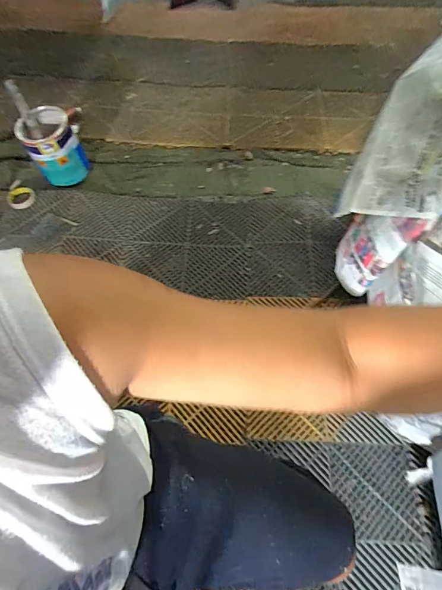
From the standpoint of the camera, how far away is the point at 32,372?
198 millimetres

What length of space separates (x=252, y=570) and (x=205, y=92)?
1.669m

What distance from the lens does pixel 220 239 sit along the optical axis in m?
1.236

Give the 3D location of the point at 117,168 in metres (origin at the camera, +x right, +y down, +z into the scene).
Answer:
(-0.388, -0.472, 1.378)

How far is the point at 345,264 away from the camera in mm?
1007

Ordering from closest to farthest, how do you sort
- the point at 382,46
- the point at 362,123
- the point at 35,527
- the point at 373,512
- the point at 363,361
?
the point at 35,527
the point at 363,361
the point at 373,512
the point at 362,123
the point at 382,46

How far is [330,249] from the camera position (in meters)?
1.157

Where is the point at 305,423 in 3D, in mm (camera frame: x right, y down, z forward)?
(214, 325, 930)

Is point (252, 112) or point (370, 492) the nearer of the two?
point (370, 492)

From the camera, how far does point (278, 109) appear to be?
1.544 m

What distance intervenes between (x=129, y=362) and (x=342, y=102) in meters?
1.715

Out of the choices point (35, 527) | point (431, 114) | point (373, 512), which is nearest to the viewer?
point (35, 527)

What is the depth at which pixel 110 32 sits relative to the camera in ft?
5.551

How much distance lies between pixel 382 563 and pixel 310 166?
4.134ft

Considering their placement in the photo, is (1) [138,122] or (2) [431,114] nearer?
(2) [431,114]

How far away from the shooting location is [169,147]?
1.404m

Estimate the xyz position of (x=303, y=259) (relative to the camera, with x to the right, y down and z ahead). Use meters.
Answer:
(0.265, -0.116, 1.183)

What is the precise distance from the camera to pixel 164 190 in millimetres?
1325

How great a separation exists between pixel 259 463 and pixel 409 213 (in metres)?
0.573

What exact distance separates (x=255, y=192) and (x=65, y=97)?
0.882 m

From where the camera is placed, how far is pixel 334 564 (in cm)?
54.4

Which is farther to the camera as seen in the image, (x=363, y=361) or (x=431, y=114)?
(x=431, y=114)

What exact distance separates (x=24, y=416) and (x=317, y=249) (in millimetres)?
1081
